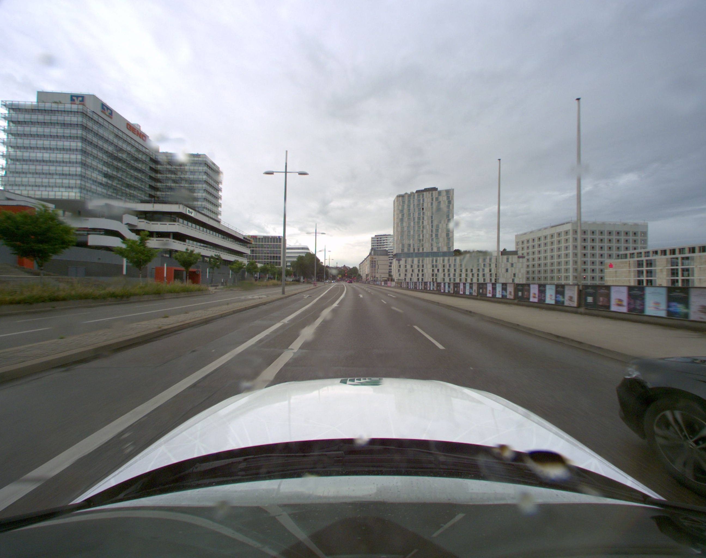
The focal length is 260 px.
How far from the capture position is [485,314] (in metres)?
10.9

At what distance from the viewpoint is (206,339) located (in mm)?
7176

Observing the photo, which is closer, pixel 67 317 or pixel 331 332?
pixel 331 332

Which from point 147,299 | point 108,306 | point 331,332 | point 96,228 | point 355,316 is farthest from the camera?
point 96,228

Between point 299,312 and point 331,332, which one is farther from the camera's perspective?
point 299,312

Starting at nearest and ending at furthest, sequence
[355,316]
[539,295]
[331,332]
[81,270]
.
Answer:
[331,332] → [355,316] → [539,295] → [81,270]

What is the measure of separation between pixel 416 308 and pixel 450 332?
6.92m

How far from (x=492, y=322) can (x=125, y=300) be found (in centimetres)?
2582

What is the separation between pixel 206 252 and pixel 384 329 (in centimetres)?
7663

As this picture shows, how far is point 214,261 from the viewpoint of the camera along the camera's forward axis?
2699 inches

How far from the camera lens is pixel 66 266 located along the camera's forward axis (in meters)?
36.9

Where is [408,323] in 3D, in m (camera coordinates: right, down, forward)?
(1.82, 1.66, 9.62)

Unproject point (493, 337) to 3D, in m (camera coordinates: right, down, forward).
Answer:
(3.73, 1.62, 7.27)

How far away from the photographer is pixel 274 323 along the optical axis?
10.1 meters

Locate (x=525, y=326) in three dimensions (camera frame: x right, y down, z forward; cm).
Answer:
(516, 149, 815)

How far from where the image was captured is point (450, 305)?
15.2 meters

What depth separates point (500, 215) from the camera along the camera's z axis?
54.8ft

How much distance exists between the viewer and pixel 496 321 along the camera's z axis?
970 centimetres

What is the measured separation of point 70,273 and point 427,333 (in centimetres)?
5188

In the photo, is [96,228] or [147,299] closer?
[147,299]

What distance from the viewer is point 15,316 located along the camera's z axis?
43.5 ft

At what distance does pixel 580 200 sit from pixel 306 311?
43.8ft

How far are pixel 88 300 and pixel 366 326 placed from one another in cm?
2050
